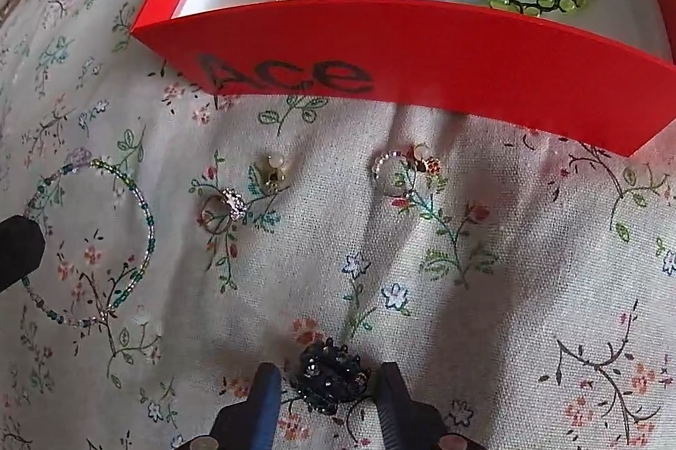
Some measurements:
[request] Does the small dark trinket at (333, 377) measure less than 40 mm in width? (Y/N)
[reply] Y.
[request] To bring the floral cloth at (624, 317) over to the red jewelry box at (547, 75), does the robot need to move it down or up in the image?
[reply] Up.
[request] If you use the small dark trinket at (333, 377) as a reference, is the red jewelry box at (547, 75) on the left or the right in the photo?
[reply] Right.
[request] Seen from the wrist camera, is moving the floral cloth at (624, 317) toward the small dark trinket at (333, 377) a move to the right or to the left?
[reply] Left.
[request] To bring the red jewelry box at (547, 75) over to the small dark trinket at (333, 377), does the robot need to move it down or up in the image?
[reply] Down.
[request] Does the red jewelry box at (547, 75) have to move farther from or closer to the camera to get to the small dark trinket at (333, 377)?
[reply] Farther.
